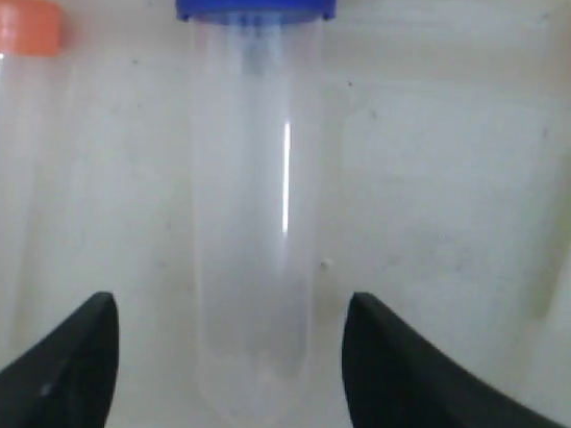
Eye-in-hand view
To put the orange-red-capped tube at the image centre by turning the camera, should the camera turn right or left?
Answer: Left
Relative to the orange-red-capped tube, is steering to the left a move toward or away from it?
Answer: Toward
